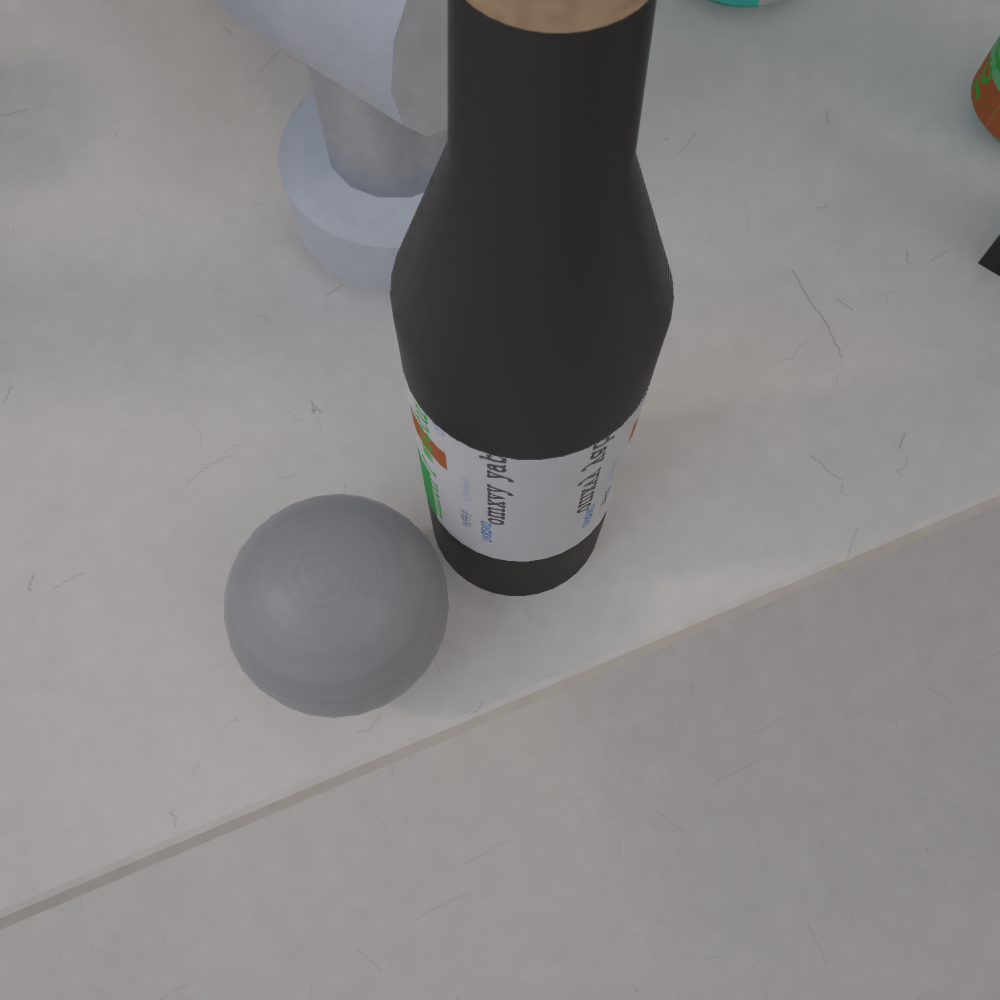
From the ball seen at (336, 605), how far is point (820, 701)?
About 37.0 inches apart.
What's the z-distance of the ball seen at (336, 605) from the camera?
Roughly 9.4 inches.
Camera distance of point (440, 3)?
The camera is 9.6 inches from point (440, 3).
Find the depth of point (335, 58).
10.0 inches.
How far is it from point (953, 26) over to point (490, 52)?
They're about 15.2 inches apart.
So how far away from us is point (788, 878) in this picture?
About 38.7 inches from the camera.
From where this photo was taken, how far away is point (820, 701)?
It's about 41.4 inches away.
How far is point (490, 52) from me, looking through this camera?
I'd say 4.7 inches.
